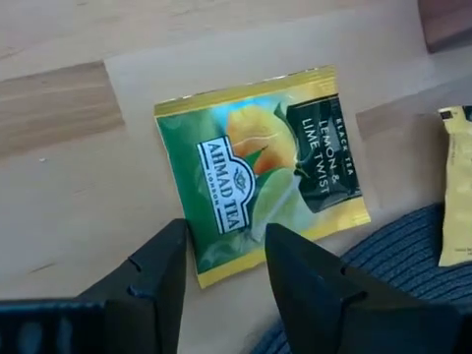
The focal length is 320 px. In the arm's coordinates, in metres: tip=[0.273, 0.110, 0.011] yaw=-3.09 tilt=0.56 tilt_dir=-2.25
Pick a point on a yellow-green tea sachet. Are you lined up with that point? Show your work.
Yellow-green tea sachet: pixel (263, 187)
Spot straight below the gripper: (225, 234)
Offset right in the image ≈ 0.014 m
Offset up in the image ≈ 0.017 m
Image right, in the arm's axes = (cos(yaw), sin(yaw)) = (cos(-3.09), sin(-3.09)) = (-0.999, -0.052)
Image up, in the arm's axes = (-sin(yaw), cos(yaw)) = (0.052, -0.999)
Move = offset right · image right + offset up · image up = 0.014 · (-0.999, -0.052) + 0.017 · (0.052, -0.999) = (-0.013, -0.018) m
Target = tip + move = (0.273, 0.110) + (-0.013, -0.018) = (0.260, 0.092) m
Length of the move = √((-0.013)² + (-0.018)²) = 0.022 m
Lined up (within 0.02 m)? 0.022 ≥ 0.02, so no
